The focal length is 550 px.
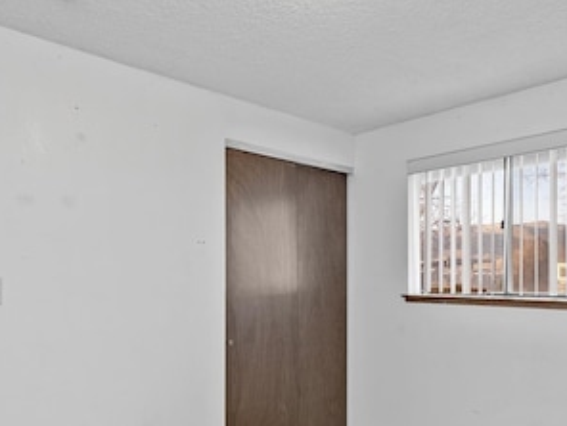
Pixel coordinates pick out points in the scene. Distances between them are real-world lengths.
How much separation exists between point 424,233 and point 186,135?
5.52 feet

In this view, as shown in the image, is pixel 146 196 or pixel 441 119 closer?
pixel 146 196

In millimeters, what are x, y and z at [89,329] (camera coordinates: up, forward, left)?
(-542, 2434, 906)

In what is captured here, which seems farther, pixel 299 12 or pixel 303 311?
pixel 303 311

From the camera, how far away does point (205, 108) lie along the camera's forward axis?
10.2ft

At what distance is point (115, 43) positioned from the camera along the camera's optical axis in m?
2.51

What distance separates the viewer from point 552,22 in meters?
2.43

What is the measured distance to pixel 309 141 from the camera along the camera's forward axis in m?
3.73

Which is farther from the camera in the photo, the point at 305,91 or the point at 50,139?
the point at 305,91

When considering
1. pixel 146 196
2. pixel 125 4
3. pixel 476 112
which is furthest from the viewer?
pixel 476 112

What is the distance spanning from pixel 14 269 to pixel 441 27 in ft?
6.76

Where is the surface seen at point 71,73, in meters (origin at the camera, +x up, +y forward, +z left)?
(0.62, 2.53, 0.97)

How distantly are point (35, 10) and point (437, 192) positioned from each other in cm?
249

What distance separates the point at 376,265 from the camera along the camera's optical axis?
3841 mm

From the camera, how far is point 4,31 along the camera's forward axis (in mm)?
2337

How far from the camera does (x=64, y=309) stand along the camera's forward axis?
7.75 feet

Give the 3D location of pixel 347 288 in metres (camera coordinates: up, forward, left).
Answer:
(-0.57, 3.99, -0.46)

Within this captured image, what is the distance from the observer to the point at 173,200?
2.87 metres

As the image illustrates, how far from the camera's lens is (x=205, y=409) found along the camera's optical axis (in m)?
2.88

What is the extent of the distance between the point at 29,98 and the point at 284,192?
169cm

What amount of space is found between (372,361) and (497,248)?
115 centimetres

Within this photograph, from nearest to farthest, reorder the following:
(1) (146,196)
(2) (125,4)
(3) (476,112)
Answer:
(2) (125,4), (1) (146,196), (3) (476,112)

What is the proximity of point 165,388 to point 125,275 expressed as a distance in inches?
24.9
